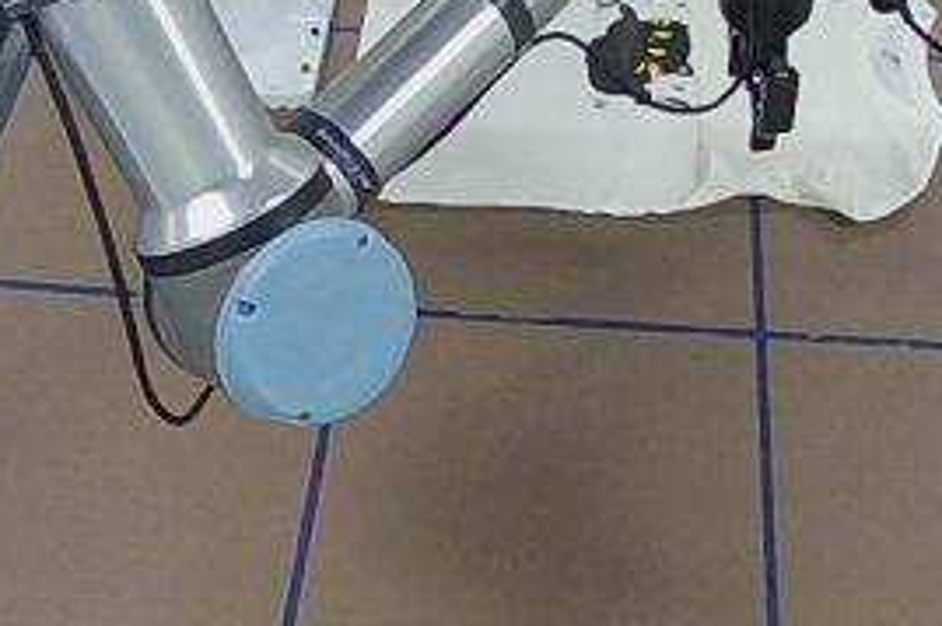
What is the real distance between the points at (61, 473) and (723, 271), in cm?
64.9
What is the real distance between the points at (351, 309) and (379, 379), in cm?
4.8
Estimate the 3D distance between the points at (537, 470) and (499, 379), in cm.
10.1
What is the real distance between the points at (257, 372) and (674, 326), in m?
0.626
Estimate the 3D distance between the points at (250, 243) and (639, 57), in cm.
86.6
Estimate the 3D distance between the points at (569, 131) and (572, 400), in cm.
34.0
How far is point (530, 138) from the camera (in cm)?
137.8
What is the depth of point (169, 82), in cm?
65.4
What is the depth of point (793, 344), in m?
1.225
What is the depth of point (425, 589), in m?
1.080
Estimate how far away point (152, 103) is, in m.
0.655
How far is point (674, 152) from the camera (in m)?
1.366
